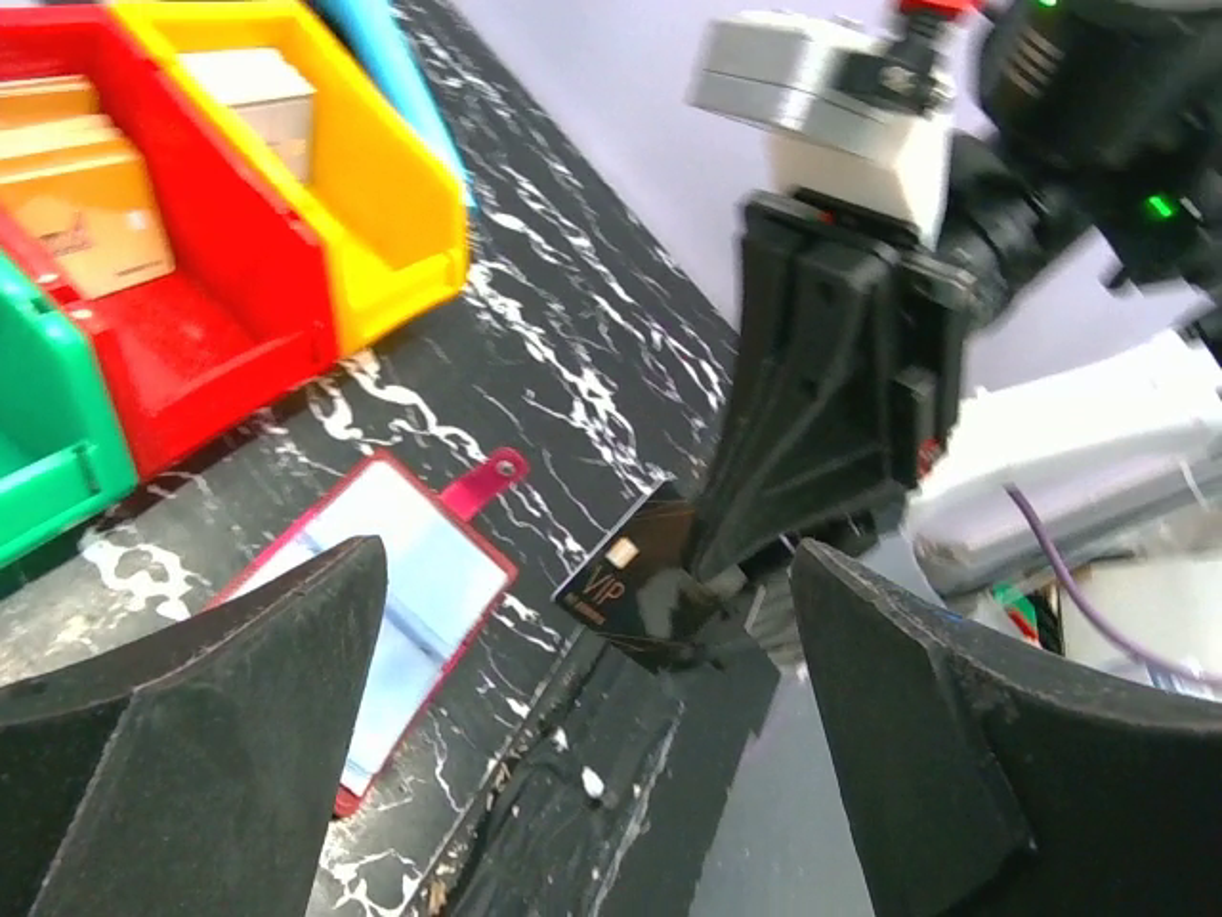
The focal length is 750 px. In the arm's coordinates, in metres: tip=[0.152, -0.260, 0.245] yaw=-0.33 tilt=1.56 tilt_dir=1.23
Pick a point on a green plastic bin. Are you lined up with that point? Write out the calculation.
Green plastic bin: at (65, 459)
Going straight down, the gripper lands at: (224, 797)
Offset right in the picture ≈ -0.099 m
Offset up in the picture ≈ 0.086 m
Picture right, in the arm's axes = (cos(yaw), sin(yaw)) = (cos(-0.33), sin(-0.33)) = (0.946, -0.324)
Picture up, in the arm's axes = (-sin(yaw), cos(yaw)) = (0.324, 0.946)
Move = offset right * picture right + offset up * picture up = -0.099 * (0.946, -0.324) + 0.086 * (0.324, 0.946) = (-0.066, 0.113) m
Goal = tip + move = (0.152, -0.260) + (-0.066, 0.113) = (0.086, -0.147) m
Distance to move = sqrt((-0.066)^2 + 0.113^2) = 0.131 m
Lined up (within 0.02 m)? 0.131 >= 0.02, so no
